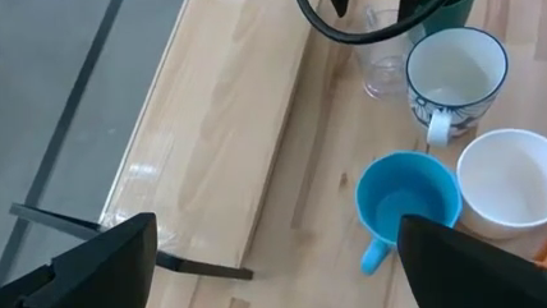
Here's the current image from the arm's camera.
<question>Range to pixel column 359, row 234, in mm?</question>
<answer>467 mm</answer>
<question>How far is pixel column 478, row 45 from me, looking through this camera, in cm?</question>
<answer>39.9 cm</answer>
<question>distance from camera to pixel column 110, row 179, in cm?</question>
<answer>163.0 cm</answer>
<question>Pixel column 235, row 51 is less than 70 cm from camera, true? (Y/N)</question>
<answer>Y</answer>
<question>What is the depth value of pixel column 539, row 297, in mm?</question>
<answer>66 mm</answer>
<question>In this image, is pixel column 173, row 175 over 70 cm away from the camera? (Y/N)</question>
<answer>N</answer>
